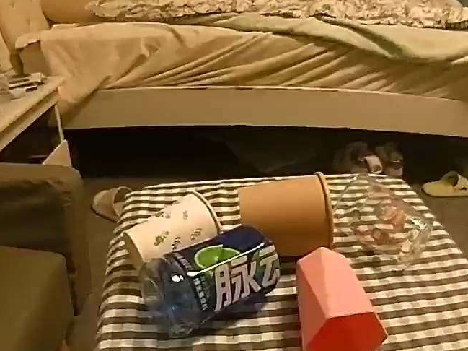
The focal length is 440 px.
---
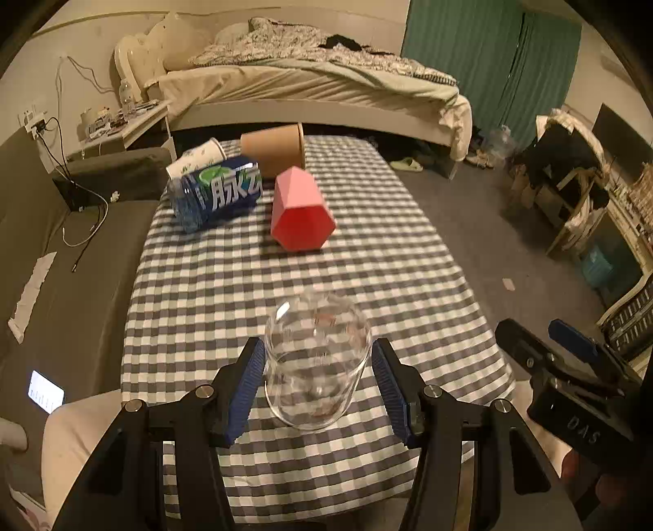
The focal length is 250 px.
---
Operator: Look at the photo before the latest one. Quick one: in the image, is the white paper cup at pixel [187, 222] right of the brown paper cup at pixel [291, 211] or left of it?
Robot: Left
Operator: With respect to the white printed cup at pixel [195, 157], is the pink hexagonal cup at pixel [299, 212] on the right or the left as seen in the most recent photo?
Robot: Right
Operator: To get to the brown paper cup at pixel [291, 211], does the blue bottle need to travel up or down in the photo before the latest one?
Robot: Up
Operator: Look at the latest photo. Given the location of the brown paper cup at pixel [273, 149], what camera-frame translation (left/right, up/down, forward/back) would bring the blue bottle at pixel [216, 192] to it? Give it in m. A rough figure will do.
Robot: 0.06 meters right / 0.08 meters up / 0.04 meters forward
